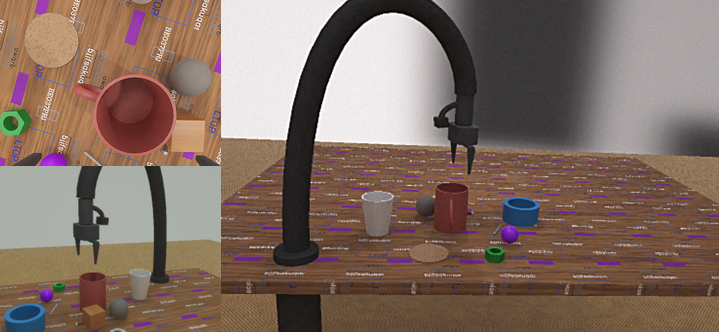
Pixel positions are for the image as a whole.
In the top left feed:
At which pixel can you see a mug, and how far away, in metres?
(132,113), 0.259 metres

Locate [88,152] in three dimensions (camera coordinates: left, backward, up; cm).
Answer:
(3.8, -26.8, -12.0)

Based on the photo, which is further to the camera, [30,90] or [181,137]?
[30,90]

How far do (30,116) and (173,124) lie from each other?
23.6 cm

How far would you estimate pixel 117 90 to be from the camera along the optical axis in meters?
0.259

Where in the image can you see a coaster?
(52, 40)

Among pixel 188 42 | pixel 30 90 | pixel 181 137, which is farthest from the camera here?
pixel 30 90

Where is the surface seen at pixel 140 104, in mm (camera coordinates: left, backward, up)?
(-51, -257, -36)

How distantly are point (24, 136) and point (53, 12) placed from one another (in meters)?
0.217

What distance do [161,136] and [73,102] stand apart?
0.525 feet

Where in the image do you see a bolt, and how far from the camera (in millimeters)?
(165, 150), 255 millimeters

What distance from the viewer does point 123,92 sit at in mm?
259

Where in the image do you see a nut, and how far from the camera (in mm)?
(9, 123), 271 mm

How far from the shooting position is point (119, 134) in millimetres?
202

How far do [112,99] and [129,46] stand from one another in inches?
3.62

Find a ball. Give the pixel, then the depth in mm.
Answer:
(190, 77), 200 mm

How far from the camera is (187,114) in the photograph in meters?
0.241

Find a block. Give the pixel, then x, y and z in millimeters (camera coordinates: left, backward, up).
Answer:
(187, 133), at (-109, -212, -72)

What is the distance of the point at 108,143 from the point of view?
0.160 m

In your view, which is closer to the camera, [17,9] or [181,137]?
[181,137]

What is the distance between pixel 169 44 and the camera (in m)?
0.254

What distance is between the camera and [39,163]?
279 millimetres

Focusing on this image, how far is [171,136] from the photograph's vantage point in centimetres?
21.5
